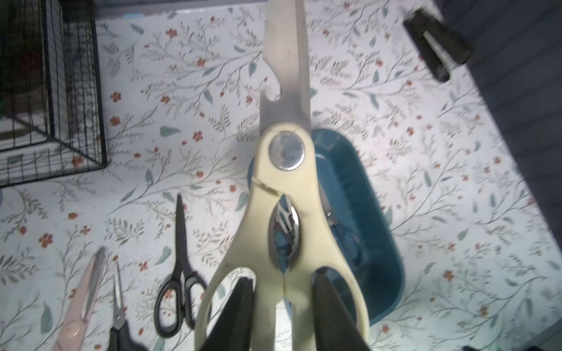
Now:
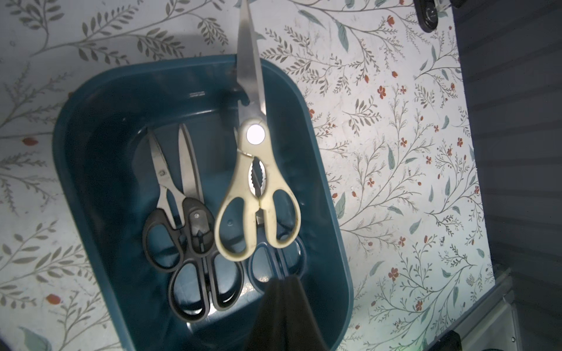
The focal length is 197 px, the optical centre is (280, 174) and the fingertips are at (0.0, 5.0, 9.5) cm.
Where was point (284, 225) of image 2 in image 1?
[343, 225]
